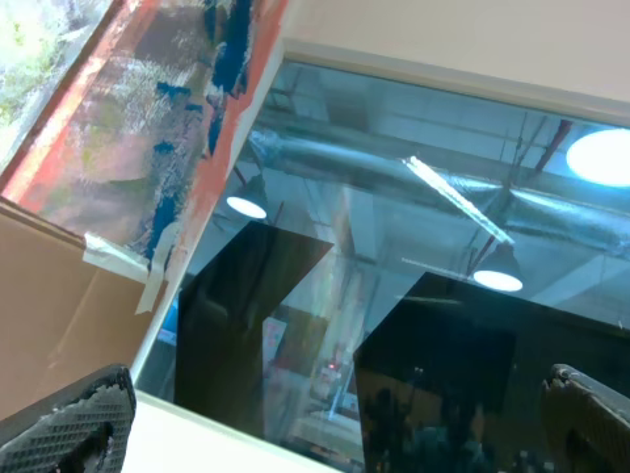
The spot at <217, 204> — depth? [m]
1.031 meters
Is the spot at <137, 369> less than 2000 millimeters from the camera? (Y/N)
Y
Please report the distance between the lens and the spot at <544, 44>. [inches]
38.8 inches
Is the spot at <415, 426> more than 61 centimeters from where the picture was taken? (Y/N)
Y
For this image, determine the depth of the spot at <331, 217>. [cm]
98.3 centimeters
